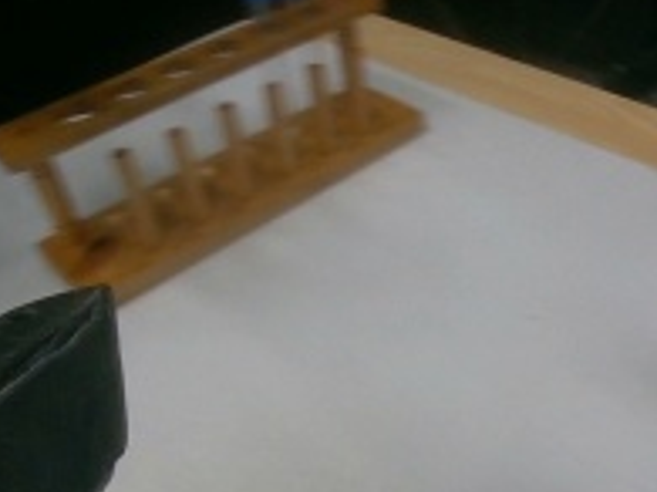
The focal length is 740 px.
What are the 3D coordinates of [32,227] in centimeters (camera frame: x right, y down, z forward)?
(-17.7, -1.1, 46.2)

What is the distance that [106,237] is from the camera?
1.367 feet

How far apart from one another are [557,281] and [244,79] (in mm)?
318

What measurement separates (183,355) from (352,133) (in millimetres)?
183

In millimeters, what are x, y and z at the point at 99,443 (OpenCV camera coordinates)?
(-26, 22, 85)

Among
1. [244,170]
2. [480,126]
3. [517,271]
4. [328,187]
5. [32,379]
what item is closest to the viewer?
[32,379]

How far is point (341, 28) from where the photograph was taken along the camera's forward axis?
466 mm

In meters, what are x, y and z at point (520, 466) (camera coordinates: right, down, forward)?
(0.077, 0.089, 0.286)

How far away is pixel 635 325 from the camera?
0.333m

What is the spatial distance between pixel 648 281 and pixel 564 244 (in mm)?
49

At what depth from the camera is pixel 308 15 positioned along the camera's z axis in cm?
44.4

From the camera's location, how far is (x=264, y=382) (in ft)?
1.115

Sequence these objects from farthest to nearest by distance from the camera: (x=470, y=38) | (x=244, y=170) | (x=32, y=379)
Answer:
(x=470, y=38) → (x=244, y=170) → (x=32, y=379)

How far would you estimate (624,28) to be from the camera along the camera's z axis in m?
1.534

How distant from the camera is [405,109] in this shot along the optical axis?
48.5 cm

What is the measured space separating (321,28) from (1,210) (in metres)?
0.230

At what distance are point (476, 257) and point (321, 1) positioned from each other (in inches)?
7.38

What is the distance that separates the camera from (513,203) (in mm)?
417

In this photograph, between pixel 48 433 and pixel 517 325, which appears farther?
pixel 517 325

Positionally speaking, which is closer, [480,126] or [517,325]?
[517,325]

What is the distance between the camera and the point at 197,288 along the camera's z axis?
398 millimetres

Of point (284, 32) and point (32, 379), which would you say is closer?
point (32, 379)

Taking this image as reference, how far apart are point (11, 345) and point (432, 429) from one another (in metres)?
0.252
